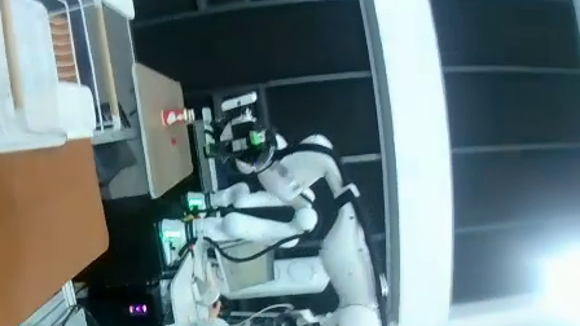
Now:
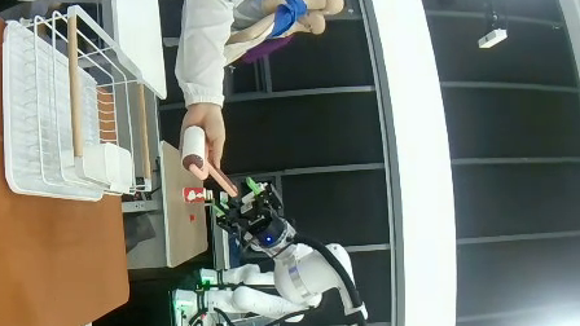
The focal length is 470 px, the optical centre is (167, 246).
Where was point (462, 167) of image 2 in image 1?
[454, 75]
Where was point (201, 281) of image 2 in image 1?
[188, 206]
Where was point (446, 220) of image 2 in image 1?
[438, 129]
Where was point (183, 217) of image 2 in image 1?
[163, 142]
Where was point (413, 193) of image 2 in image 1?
[404, 102]
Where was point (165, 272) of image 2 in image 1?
[148, 202]
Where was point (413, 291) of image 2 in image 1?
[408, 202]
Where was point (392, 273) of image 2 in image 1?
[386, 184]
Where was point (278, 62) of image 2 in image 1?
out of view
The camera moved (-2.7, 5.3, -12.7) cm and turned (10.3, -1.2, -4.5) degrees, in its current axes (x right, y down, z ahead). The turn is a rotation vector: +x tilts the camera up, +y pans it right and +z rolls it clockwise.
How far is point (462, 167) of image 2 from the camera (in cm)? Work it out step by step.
In image 1: (454, 75)
Lens distortion: too large to triangulate
Estimated depth: about 368.9 cm
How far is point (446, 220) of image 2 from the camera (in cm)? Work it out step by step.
In image 1: (438, 129)
Lens distortion: too large to triangulate
Estimated depth: about 367.5 cm
